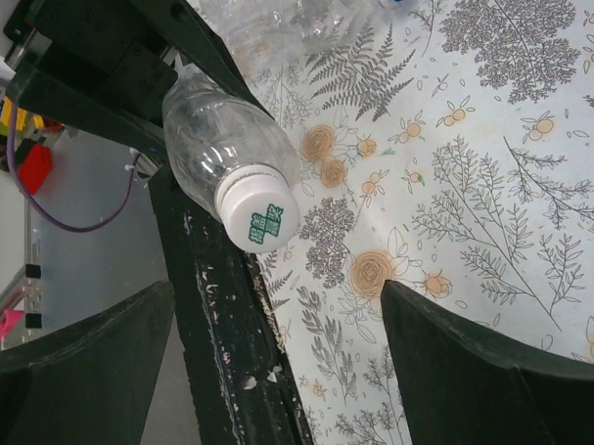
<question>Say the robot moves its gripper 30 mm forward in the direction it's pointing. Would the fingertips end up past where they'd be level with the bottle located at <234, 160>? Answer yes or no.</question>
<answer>no</answer>
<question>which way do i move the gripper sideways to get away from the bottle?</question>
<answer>right</answer>
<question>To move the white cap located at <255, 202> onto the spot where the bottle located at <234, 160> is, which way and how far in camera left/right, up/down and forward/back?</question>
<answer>left: 11 mm, up: 20 mm, forward: 24 mm</answer>
